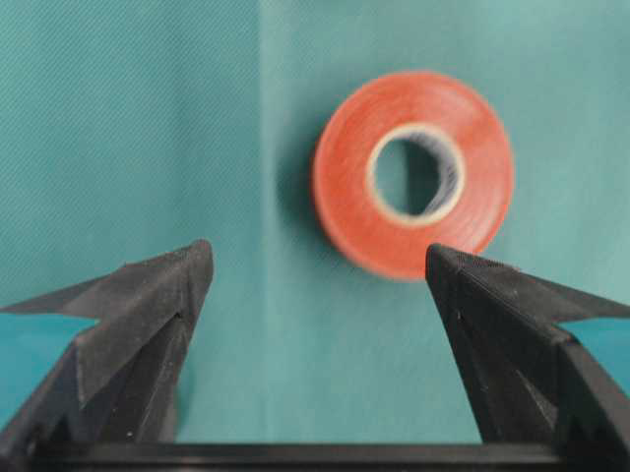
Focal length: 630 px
(1) Camera-to-pixel 218,116 range (m)?
Solution: 0.235 m.
(2) Give me the range from the camera to pixel 481,452. Measure in m.
Solution: 0.075 m.
(3) Checking: how far is pixel 481,452 from pixel 573,311 (m)?
Solution: 0.040 m.
